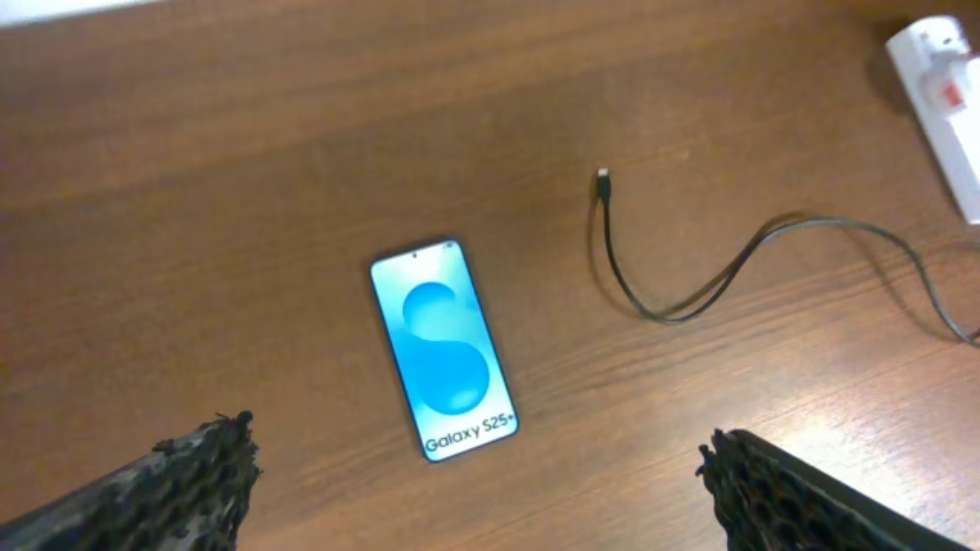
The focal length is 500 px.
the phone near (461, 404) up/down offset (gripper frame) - 18.0 cm down
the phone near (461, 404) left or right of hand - Left
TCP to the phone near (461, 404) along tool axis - 22.4 cm
